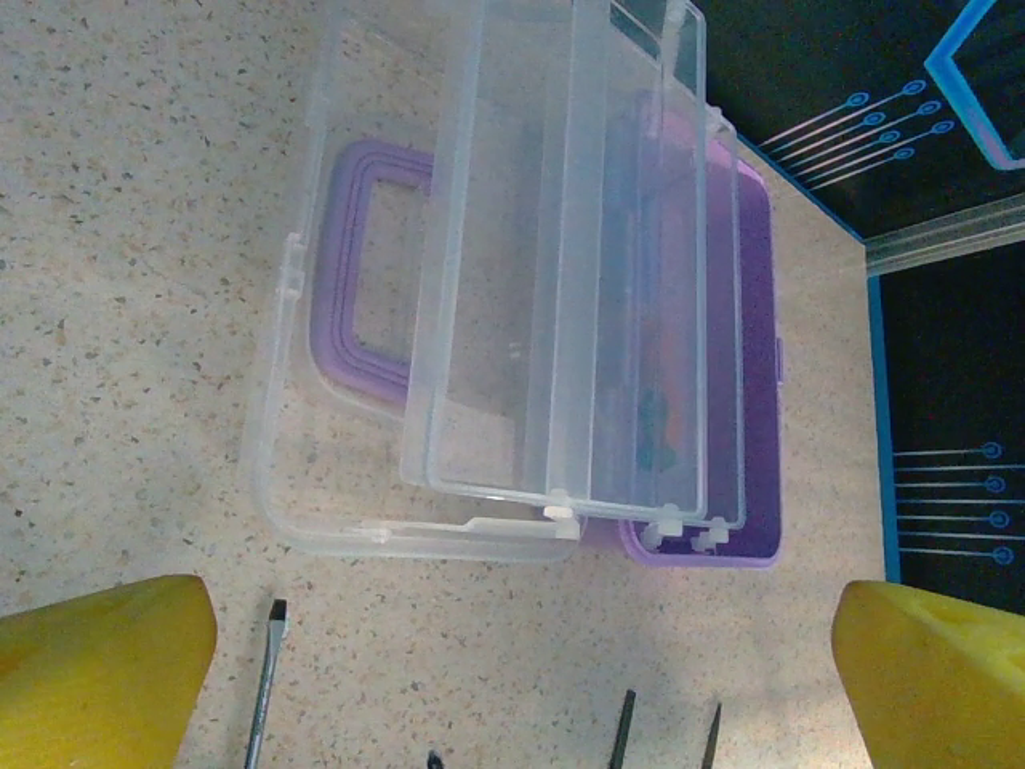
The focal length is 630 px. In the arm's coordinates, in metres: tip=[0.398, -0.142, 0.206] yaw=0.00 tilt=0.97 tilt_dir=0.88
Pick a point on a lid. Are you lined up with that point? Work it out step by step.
Lid: at (481, 321)
Spot straight below the gripper: (180, 554)
Error right in the image ≈ 0.135 m
Error up in the image ≈ 0.120 m
Image right, in the arm's axes = (cos(yaw), sin(yaw)) = (cos(0.00), sin(0.00)) = (1.000, 0.000)
Image up, in the arm's axes = (-sin(yaw), cos(yaw)) = (0.000, 1.000)
Move = error right × image right + error up × image up = 0.135 × (1.000, 0.000) + 0.120 × (0.000, 1.000) = (0.135, 0.120) m
Target = tip + move = (0.398, -0.142) + (0.135, 0.120) = (0.533, -0.022) m
Length of the move = √(0.135² + 0.120²) = 0.181 m
Lined up (within 0.02 m)? 0.181 ≥ 0.02, so no
